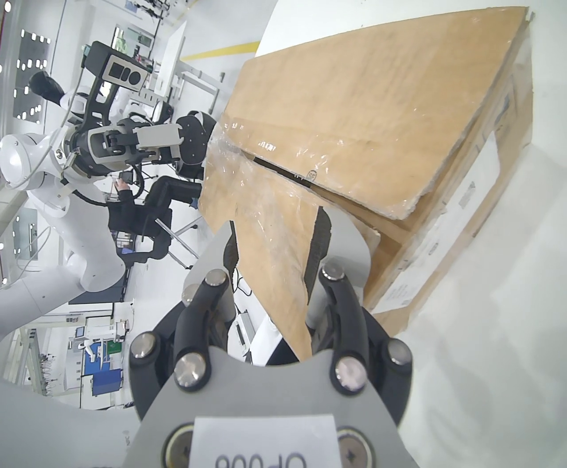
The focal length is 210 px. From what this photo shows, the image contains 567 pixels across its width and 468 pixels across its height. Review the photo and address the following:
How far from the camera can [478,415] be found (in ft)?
0.59

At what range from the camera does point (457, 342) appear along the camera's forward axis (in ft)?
0.67

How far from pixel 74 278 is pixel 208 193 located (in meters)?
0.38

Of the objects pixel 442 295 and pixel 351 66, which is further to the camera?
pixel 442 295

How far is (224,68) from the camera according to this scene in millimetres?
2320

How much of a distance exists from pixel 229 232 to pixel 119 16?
7775 millimetres

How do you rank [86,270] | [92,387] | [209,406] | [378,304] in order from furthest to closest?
[92,387] → [86,270] → [378,304] → [209,406]

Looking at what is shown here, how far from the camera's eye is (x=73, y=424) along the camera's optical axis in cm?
30.7

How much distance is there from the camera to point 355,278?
0.09 metres

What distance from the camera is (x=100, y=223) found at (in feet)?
1.28

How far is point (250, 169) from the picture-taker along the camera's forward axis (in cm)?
22.7

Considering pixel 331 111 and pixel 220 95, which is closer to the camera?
pixel 331 111

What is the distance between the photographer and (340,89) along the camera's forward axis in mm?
148

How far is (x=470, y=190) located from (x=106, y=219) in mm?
529

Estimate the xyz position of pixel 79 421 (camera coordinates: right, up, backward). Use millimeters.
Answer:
(-335, -334, -319)

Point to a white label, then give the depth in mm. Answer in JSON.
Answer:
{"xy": [448, 231], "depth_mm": 143}

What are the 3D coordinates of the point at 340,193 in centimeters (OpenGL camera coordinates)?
(3.9, 1.9, -13.0)

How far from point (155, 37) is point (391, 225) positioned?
24.760ft
